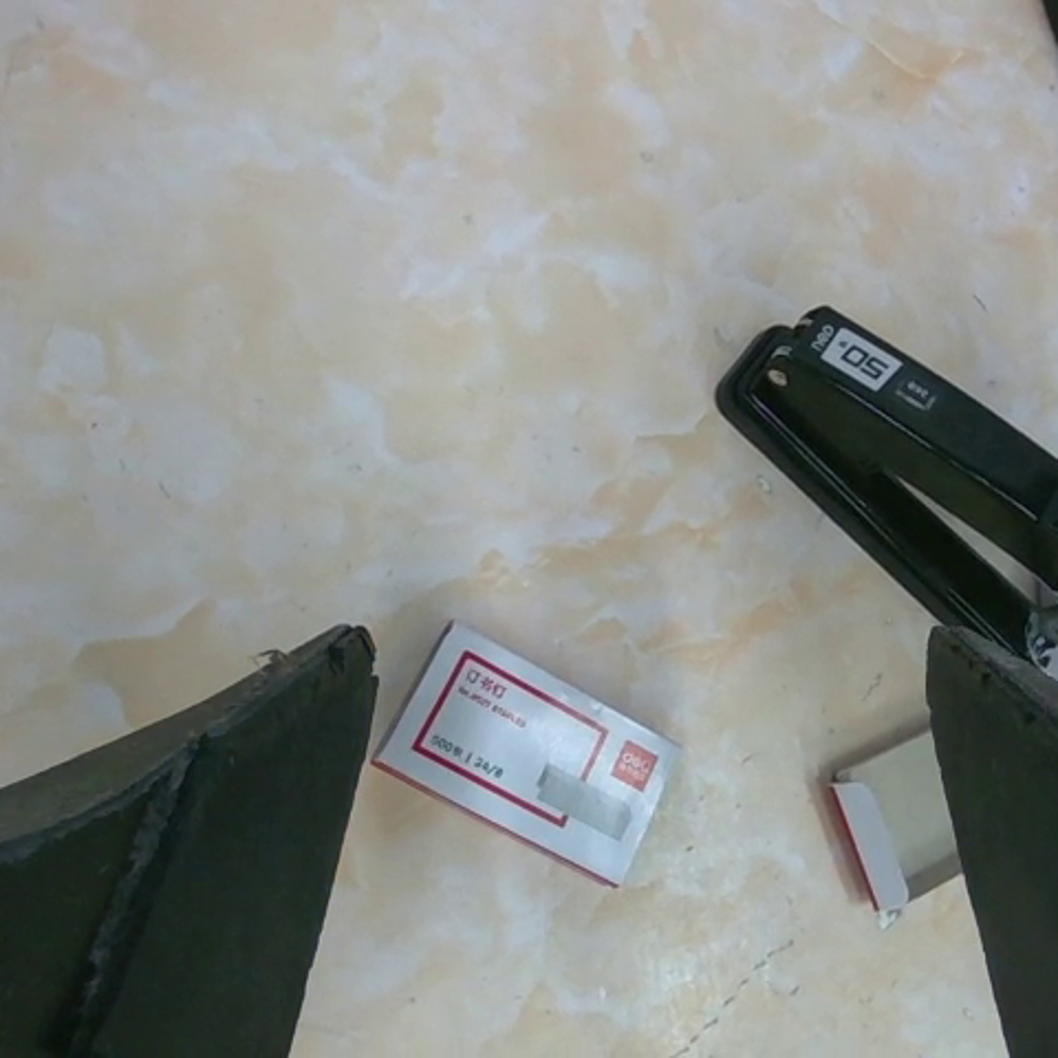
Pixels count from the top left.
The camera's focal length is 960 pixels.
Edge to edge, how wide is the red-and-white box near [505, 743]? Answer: Somewhere near 3.8 cm.
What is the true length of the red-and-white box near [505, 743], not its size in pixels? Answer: Around 6.7 cm, longest side.
